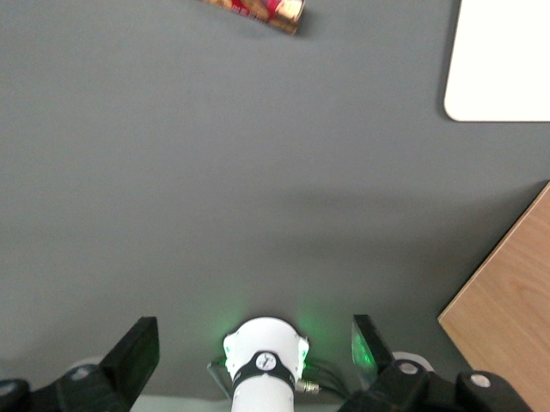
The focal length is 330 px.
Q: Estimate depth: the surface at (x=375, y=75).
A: 0.550 meters.
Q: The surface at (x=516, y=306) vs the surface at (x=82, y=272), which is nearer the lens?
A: The surface at (x=516, y=306).
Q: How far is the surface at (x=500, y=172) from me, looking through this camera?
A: 0.608 meters.
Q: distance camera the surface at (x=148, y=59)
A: 0.543 meters.
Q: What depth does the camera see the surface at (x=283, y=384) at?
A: 0.609 meters.
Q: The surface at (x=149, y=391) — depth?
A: 0.802 meters.
